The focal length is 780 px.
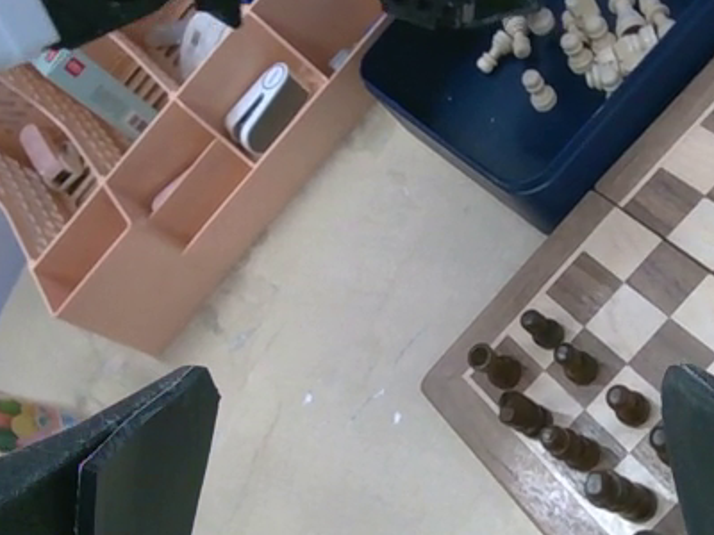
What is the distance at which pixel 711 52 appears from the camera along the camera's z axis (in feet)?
1.317

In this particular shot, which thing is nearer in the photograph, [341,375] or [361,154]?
[341,375]

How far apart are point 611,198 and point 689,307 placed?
7.7 cm

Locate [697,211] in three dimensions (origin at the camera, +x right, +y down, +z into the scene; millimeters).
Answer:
(168, -28, 367)

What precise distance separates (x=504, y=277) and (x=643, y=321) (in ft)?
0.345

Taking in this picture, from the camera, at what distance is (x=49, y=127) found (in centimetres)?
77.9

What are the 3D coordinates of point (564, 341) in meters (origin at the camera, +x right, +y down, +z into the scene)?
(0.104, 0.037, 0.378)

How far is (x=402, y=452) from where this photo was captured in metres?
0.442

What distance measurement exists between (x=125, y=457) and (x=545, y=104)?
41.3 cm

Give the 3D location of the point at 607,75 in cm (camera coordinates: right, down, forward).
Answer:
(14.3, -11.0, 43.4)

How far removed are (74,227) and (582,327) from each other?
380 millimetres

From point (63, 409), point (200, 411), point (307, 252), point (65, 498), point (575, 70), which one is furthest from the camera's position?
point (63, 409)

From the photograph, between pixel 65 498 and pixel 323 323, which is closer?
pixel 65 498

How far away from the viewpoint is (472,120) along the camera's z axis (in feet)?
1.687

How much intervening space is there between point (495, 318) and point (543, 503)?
0.103 metres

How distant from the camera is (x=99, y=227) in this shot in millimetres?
593

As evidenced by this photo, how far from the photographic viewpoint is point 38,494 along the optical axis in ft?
0.293

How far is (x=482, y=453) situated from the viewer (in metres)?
0.385

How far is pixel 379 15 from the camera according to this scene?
2.012ft

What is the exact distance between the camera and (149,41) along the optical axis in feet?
2.577

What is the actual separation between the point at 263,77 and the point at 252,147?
5.4 centimetres

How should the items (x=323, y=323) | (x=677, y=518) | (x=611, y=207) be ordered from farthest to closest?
(x=323, y=323) > (x=611, y=207) > (x=677, y=518)

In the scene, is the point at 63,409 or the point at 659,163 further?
the point at 63,409
